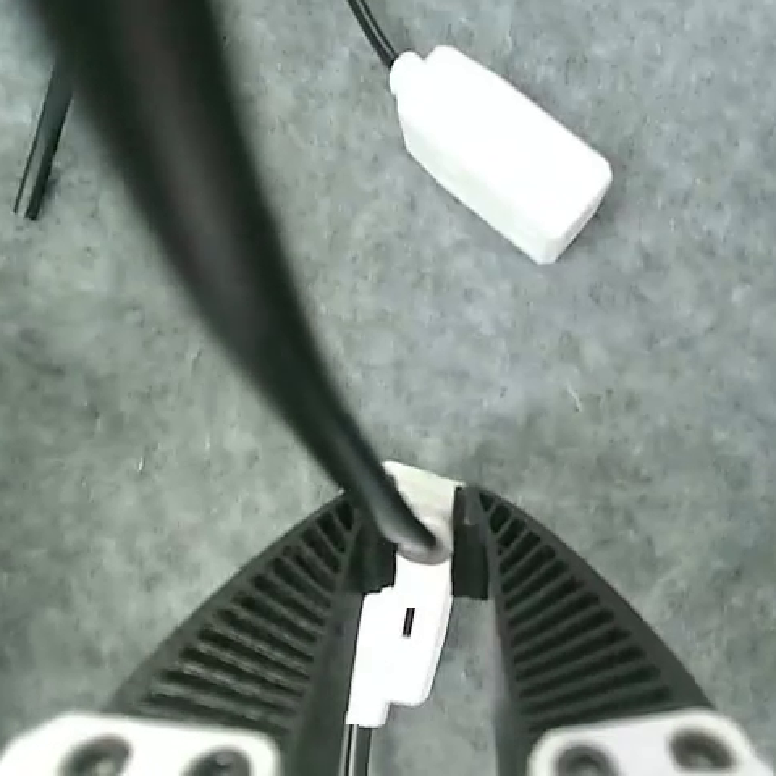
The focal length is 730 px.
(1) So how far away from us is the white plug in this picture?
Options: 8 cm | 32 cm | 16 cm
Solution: 16 cm
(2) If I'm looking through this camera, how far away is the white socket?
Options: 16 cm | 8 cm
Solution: 16 cm
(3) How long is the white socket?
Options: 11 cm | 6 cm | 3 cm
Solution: 6 cm
